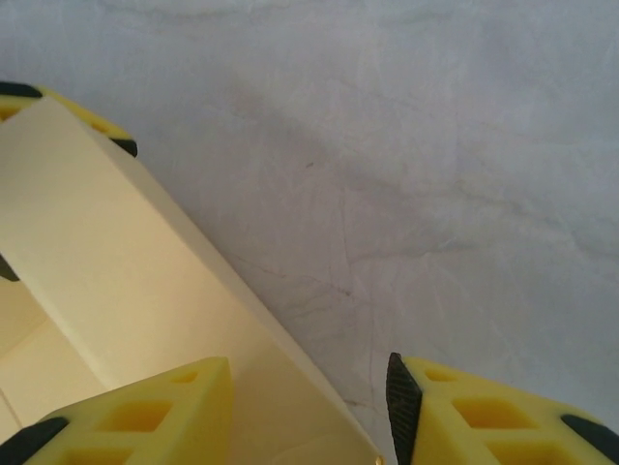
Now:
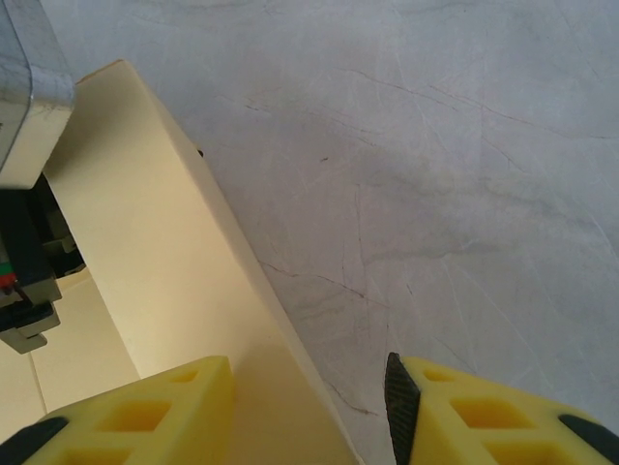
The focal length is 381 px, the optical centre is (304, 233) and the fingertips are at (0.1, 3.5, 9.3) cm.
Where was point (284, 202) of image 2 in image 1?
[272, 207]
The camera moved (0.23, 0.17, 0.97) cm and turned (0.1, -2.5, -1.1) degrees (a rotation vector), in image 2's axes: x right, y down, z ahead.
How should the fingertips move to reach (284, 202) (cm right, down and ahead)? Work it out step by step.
Same point in image 1: (272, 207)
Lens distortion: small
Corrected for the turn = (272, 207) rotated by (-0.1, 2.5, 1.1) degrees = (289, 207)
Parallax in x = 289 − 284 = 5 px, too small to triangulate
Estimated depth ≈ 20.8 cm
Right of the camera = (x − centre x) × depth / focal length = (284 − 304) × 20.8 / 381 = -1.1 cm
Down from the camera = (y − centre y) × depth / focal length = (202 − 233) × 20.8 / 381 = -1.7 cm
From the fingertips = (right, down, depth) − fingertips = (-1.1, -1.7, 20.8) − (0.1, 3.5, 9.3) = (-1.2, -5.2, 11.5) cm
Between the fingers? no
